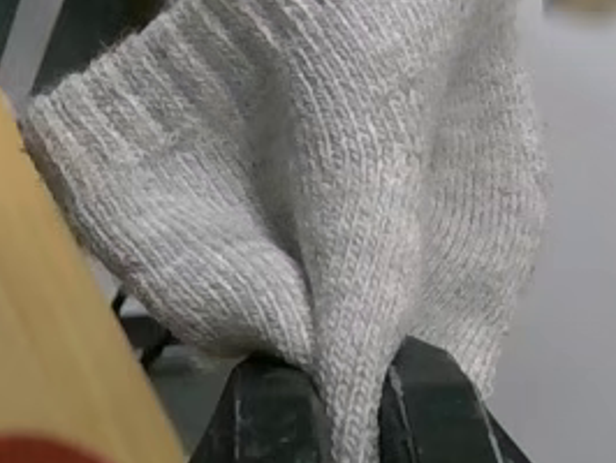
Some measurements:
If I'm looking through this camera, how far away is the point at (304, 406) in metres?

~0.078 m.

If I'm looking through this camera, how far away is the point at (512, 165) in metres?

~0.125 m.

If I'm looking through this camera, how far away is the point at (179, 302) in metres?

~0.095 m.

If I'm looking through this camera, how far away is the point at (522, 269) in metres?

~0.123 m.

If I'm looking through this camera, how far away is the point at (288, 230) in metres?

~0.096 m.

If I'm looking through this camera, how far away is the point at (19, 313) in metres?

~0.285 m.

From where this photo was taken, how far away is the point at (70, 96) in metres?

~0.106 m.

